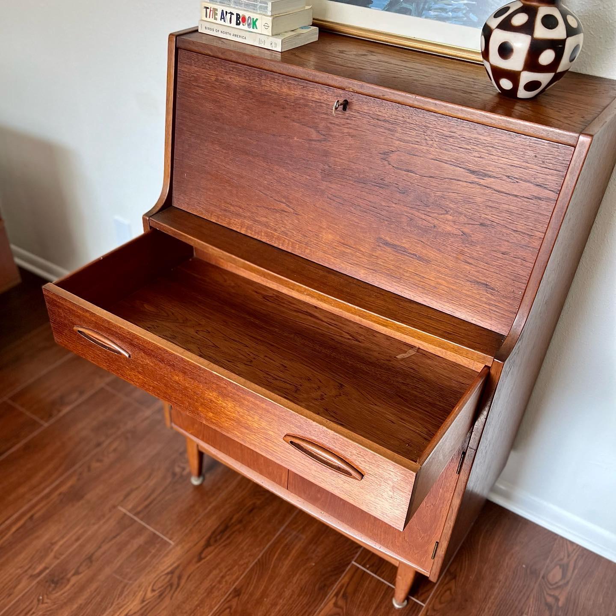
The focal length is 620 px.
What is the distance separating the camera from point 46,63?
172 cm

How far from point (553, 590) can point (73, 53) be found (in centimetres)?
179

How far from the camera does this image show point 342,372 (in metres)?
1.06

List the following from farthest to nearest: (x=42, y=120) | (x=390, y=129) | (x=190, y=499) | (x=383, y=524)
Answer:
1. (x=42, y=120)
2. (x=190, y=499)
3. (x=383, y=524)
4. (x=390, y=129)

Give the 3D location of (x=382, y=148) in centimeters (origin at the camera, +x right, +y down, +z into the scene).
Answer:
(12, -25, 96)

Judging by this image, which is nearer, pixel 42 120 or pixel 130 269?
pixel 130 269

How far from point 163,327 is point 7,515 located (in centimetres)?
74

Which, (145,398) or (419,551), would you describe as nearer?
(419,551)

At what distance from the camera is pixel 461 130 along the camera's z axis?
34.8 inches

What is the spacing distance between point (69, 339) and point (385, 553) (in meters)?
0.75

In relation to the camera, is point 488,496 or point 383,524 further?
point 488,496

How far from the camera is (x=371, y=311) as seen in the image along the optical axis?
99 centimetres

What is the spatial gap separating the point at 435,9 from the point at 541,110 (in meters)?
0.32

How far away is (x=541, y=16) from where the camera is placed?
2.69ft

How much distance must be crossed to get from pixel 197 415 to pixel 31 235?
147 centimetres

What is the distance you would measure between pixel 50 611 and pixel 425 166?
3.87 ft

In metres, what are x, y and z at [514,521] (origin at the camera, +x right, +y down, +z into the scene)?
(0.52, 0.54, 1.56)

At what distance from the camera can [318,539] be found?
4.88ft

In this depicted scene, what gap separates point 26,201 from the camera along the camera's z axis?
82.5 inches

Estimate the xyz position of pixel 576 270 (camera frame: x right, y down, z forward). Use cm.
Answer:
(52, -7, 120)

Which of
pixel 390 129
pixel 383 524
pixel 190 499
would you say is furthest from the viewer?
pixel 190 499

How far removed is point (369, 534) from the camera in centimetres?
124

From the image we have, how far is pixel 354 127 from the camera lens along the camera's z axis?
97 cm
